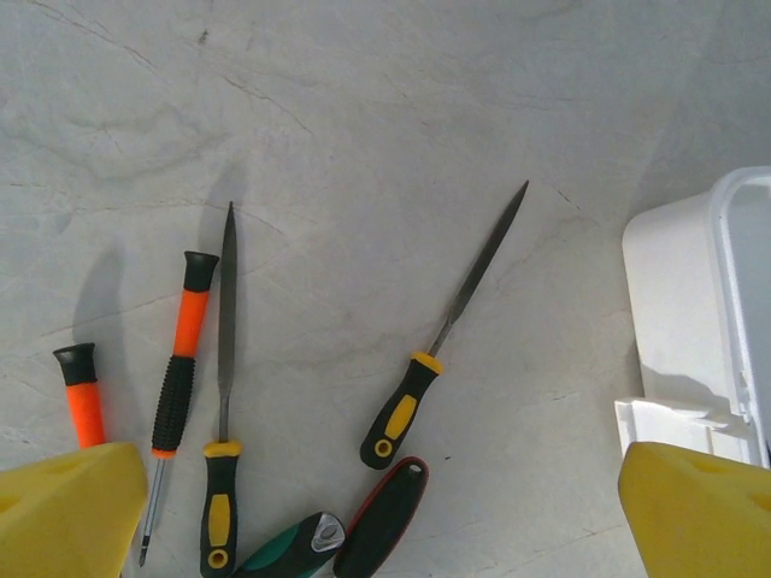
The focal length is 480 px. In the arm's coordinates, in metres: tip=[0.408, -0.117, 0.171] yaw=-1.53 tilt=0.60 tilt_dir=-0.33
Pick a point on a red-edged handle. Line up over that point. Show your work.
Red-edged handle: at (383, 519)
Going straight down, the gripper lands at: (308, 389)
Gap right in the image ≈ 0.035 m
Gap up in the image ≈ -0.060 m
Image right, in the arm's axes = (cos(yaw), sin(yaw)) = (cos(-1.53), sin(-1.53)) = (0.041, -0.999)
Image up, in the arm's axes = (-sin(yaw), cos(yaw)) = (0.999, 0.041)
Move = gap right × image right + gap up × image up = 0.035 × (0.041, -0.999) + (-0.060) × (0.999, 0.041) = (-0.059, -0.037) m
Target = tip + move = (0.408, -0.117) + (-0.059, -0.037) = (0.349, -0.154) m
Distance to move = √((-0.059)² + (-0.037)²) = 0.070 m
Already lined up (within 0.02 m)? 0.070 ≥ 0.02, so no
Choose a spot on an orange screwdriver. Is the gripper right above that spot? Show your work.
Orange screwdriver: at (182, 363)
Going straight down, the gripper lands at: (308, 389)
Gap right in the image ≈ -0.058 m
Gap up in the image ≈ 0.014 m
Image right, in the arm's axes = (cos(yaw), sin(yaw)) = (cos(-1.53), sin(-1.53)) = (0.041, -0.999)
Image up, in the arm's axes = (-sin(yaw), cos(yaw)) = (0.999, 0.041)
Move = gap right × image right + gap up × image up = -0.058 × (0.041, -0.999) + 0.014 × (0.999, 0.041) = (0.012, 0.059) m
Target = tip + move = (0.408, -0.117) + (0.012, 0.059) = (0.420, -0.058) m
Distance to move = √(0.012² + 0.059²) = 0.060 m
Lined up (within 0.02 m)? 0.060 ≥ 0.02, so no
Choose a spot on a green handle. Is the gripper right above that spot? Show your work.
Green handle: at (283, 548)
Going straight down, the gripper lands at: (308, 389)
Gap right in the image ≈ -0.012 m
Gap up in the image ≈ -0.071 m
Image right, in the arm's axes = (cos(yaw), sin(yaw)) = (cos(-1.53), sin(-1.53)) = (0.041, -0.999)
Image up, in the arm's axes = (-sin(yaw), cos(yaw)) = (0.999, 0.041)
Move = gap right × image right + gap up × image up = -0.012 × (0.041, -0.999) + (-0.071) × (0.999, 0.041) = (-0.071, 0.009) m
Target = tip + move = (0.408, -0.117) + (-0.071, 0.009) = (0.337, -0.108) m
Distance to move = √((-0.071)² + 0.009²) = 0.072 m
Lined up (within 0.02 m)? 0.072 ≥ 0.02, so no
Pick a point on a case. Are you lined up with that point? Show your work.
Case: at (693, 302)
Going straight down, the gripper lands at: (308, 389)
Gap right in the image ≈ 0.177 m
Gap up in the image ≈ 0.042 m
Image right, in the arm's axes = (cos(yaw), sin(yaw)) = (cos(-1.53), sin(-1.53)) = (0.041, -0.999)
Image up, in the arm's axes = (-sin(yaw), cos(yaw)) = (0.999, 0.041)
Move = gap right × image right + gap up × image up = 0.177 × (0.041, -0.999) + 0.042 × (0.999, 0.041) = (0.049, -0.175) m
Target = tip + move = (0.408, -0.117) + (0.049, -0.175) = (0.457, -0.292) m
Distance to move = √(0.049² + (-0.175)²) = 0.182 m
Lined up (within 0.02 m)? 0.182 ≥ 0.02, so no
